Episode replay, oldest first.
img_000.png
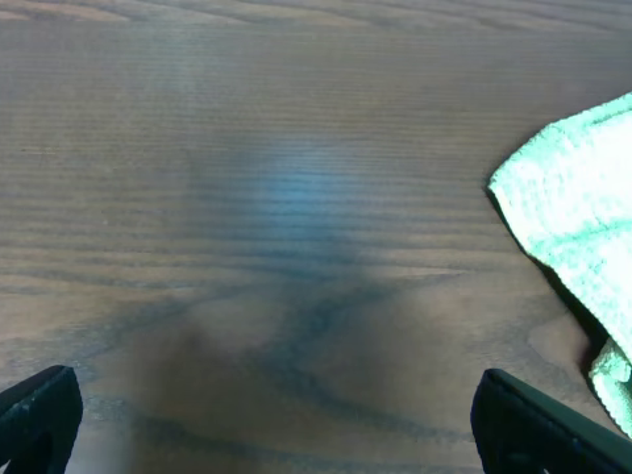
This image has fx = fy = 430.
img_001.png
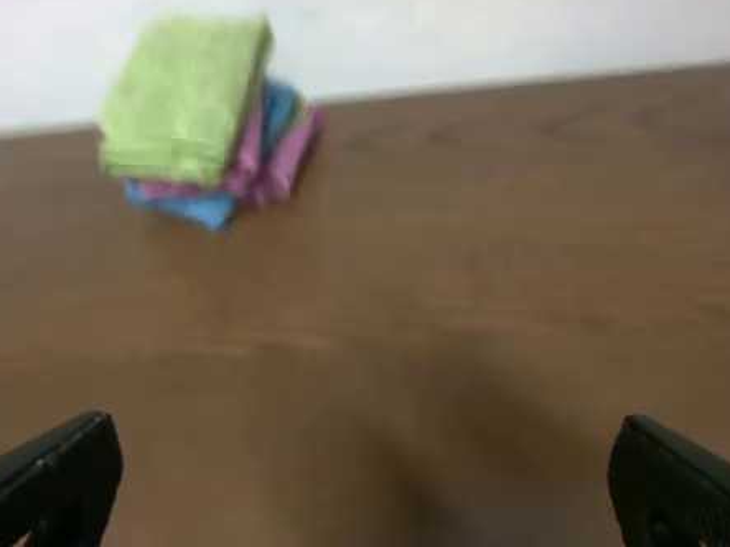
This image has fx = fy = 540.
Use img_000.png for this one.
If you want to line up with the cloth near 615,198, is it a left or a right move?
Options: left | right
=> right
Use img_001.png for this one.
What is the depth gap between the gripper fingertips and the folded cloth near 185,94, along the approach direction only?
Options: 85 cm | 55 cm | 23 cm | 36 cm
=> 36 cm
